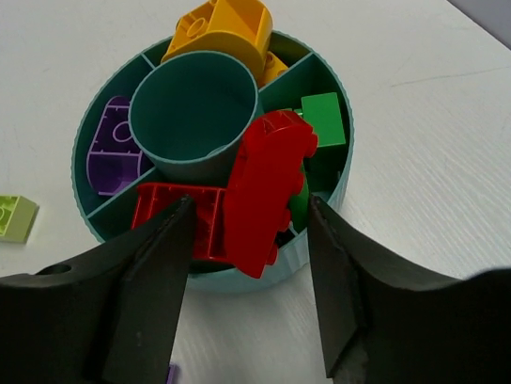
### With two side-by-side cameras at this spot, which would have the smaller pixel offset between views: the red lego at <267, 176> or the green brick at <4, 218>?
the green brick

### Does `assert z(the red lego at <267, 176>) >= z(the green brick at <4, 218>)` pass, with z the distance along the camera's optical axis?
no

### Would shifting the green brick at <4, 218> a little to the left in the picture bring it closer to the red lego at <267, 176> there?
no

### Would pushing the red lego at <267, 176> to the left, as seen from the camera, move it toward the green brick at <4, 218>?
yes

